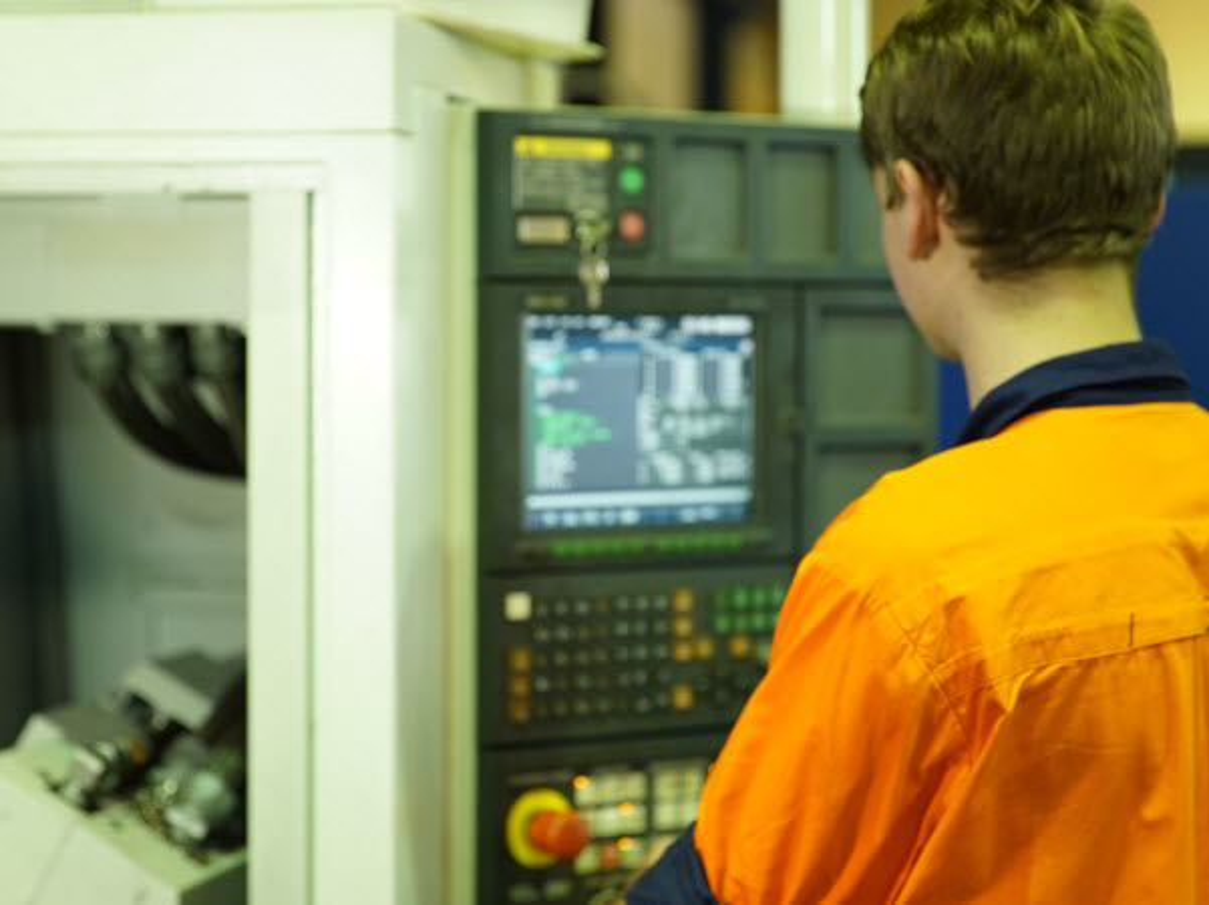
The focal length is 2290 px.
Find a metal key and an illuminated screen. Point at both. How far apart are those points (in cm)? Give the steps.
Metal key: pixel (592, 256), depth ≈ 196.2 cm
Illuminated screen: pixel (636, 419), depth ≈ 199.7 cm
Offset in the image plane ≈ 14.5 cm
Depth offset = 199.7 − 196.2 = 3.5 cm
Total distance = √(offset in the image plane² + depth offset²) = √(14.5² + 3.5²) = 14.9 cm
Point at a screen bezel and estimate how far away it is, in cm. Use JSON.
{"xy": [628, 539], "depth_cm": 199.6}
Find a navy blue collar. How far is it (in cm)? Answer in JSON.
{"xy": [1083, 385], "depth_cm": 154.5}
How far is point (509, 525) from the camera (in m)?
1.961
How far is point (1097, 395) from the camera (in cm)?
154.7
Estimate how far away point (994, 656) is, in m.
1.472
